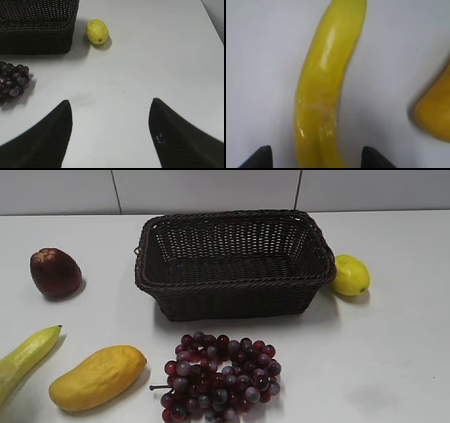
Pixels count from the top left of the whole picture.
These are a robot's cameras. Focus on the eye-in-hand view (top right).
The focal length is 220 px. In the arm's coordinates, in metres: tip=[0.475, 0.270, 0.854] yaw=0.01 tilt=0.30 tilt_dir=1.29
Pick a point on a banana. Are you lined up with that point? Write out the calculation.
Banana: at (323, 114)
Where the gripper would land: (310, 142)
Gap right in the image ≈ 0.009 m
Gap up in the image ≈ 0.019 m
Image right, in the arm's axes = (cos(yaw), sin(yaw)) = (cos(0.01), sin(0.01)) = (1.000, 0.010)
Image up, in the arm's axes = (-sin(yaw), cos(yaw)) = (-0.010, 1.000)
Move = gap right × image right + gap up × image up = 0.009 × (1.000, 0.010) + 0.019 × (-0.010, 1.000) = (0.009, 0.019) m
Goal = tip + move = (0.475, 0.270) + (0.009, 0.019) = (0.484, 0.289) m
Length of the move = √(0.009² + 0.019²) = 0.021 m
Lined up (within 0.02 m)? 0.021 ≥ 0.02, so no
